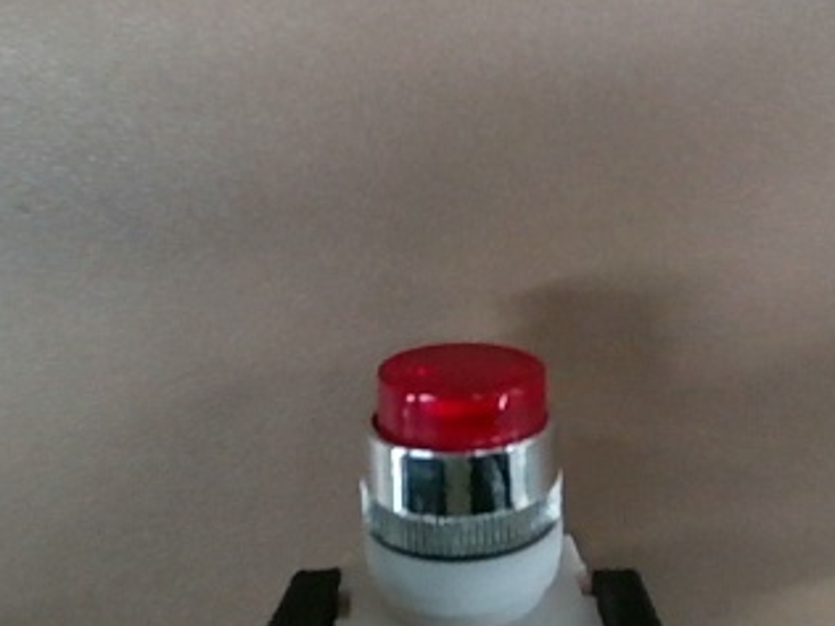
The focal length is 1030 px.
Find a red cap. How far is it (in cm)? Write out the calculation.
Pixel: (461, 397)
Opposite edges: (379, 397), (545, 397)
Apparent size = 545 - 379 = 166 px
Real size ~ 2.3 cm
Distance from the camera = focal length * real size / apparent size = 1030 * 2.3 / 166 = 14.3 cm
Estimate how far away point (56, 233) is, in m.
0.165
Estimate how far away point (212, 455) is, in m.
0.174
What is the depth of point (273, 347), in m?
0.168
